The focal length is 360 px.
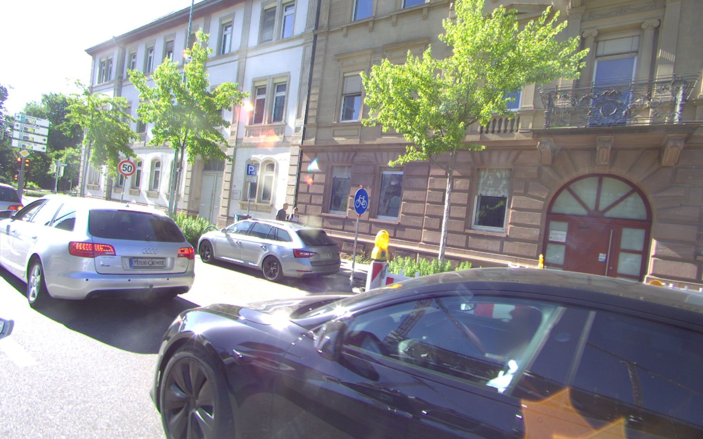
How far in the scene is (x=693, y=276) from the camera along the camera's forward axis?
8.47 meters

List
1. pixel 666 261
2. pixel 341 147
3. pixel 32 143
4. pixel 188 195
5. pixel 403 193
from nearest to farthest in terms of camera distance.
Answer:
pixel 666 261
pixel 403 193
pixel 341 147
pixel 188 195
pixel 32 143

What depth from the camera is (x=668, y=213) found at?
878 centimetres

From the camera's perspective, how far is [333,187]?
15.1 meters

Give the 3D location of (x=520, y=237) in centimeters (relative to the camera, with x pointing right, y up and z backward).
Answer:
(489, -23, -1059)

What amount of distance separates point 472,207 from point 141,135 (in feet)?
73.5

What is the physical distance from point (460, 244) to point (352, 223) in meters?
4.31

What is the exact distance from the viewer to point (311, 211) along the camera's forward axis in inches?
599

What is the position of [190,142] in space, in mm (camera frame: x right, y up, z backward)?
(-6342, 3246, -14086)

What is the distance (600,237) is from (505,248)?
2522mm

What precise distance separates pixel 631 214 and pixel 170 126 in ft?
51.1

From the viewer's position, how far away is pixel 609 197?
1010 cm

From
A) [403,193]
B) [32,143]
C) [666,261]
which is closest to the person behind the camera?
[666,261]

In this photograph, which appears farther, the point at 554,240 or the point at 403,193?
the point at 403,193

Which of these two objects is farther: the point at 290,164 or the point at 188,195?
the point at 188,195

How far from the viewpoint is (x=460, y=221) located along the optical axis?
38.1ft

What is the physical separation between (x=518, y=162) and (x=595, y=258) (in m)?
3.35

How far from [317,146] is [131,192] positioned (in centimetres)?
1659

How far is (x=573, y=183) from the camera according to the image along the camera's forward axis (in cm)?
1057

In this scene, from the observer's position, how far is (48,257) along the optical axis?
14.5 ft

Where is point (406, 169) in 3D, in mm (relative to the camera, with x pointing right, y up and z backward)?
(1899, 2071, -12928)

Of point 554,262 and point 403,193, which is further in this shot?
point 403,193

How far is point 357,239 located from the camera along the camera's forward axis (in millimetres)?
13895
